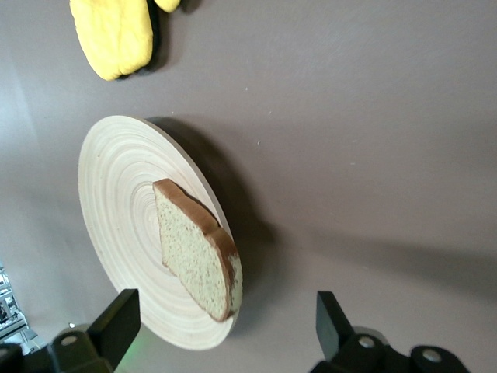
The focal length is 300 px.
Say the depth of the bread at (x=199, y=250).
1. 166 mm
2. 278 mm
2

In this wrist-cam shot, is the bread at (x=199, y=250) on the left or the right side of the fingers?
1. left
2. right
1

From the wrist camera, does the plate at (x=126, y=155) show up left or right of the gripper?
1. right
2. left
2

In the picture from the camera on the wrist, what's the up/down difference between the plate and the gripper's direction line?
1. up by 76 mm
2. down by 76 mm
1

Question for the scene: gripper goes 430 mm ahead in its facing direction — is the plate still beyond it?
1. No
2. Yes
1

